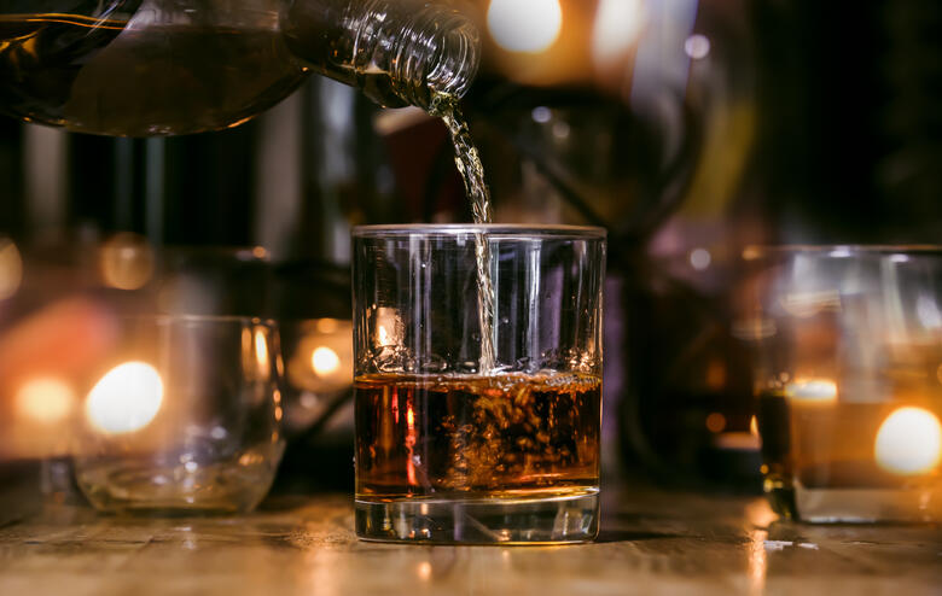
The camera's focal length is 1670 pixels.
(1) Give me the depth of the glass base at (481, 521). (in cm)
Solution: 51.2 centimetres
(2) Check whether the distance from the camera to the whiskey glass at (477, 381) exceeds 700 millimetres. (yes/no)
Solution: no
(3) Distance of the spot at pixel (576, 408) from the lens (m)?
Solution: 0.525 metres
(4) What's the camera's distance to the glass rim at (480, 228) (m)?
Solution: 0.514 metres
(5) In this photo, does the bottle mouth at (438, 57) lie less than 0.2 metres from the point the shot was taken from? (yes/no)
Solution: no
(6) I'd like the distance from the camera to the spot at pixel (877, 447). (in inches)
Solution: 22.2 inches
